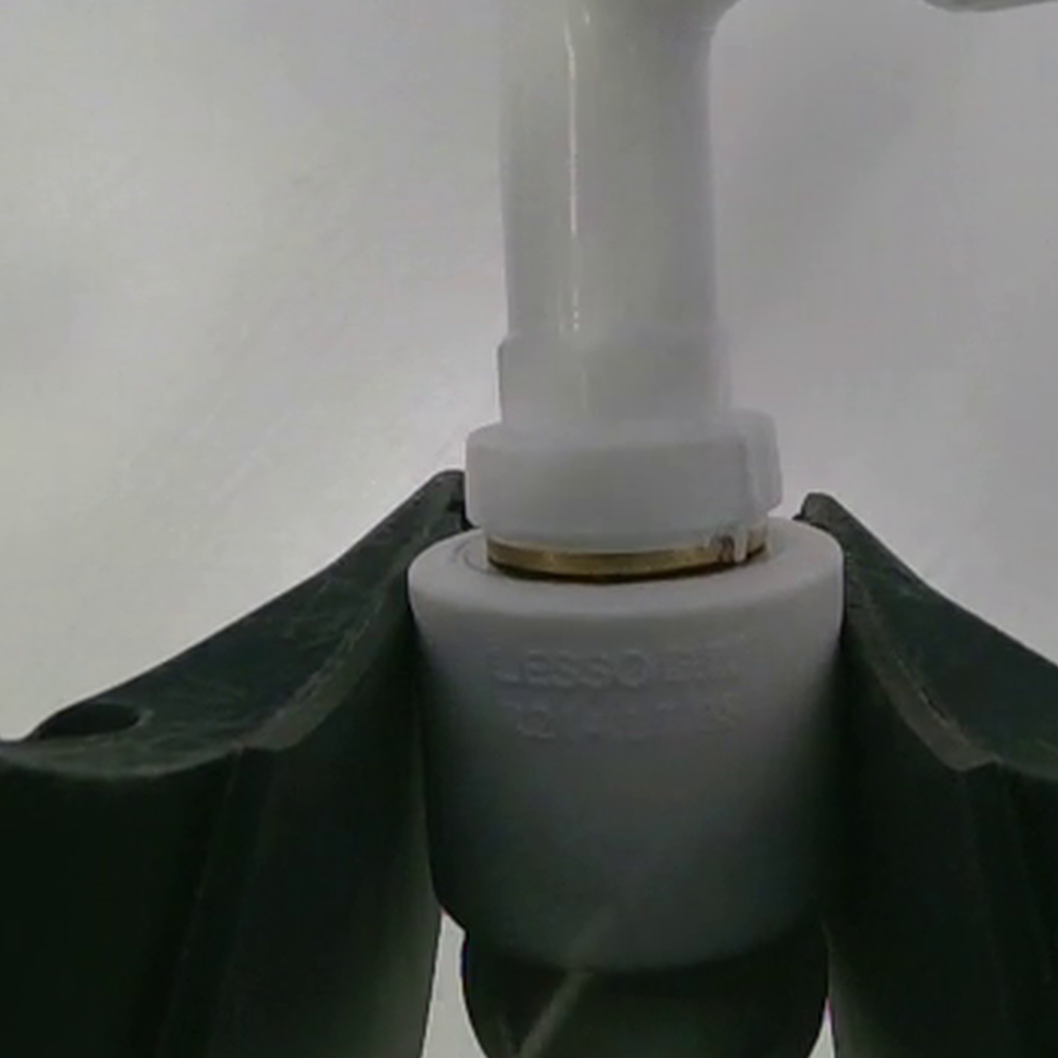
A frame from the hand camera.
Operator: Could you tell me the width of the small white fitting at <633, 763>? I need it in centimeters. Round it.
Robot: 3 cm
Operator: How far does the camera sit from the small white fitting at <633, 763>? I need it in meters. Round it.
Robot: 0.09 m
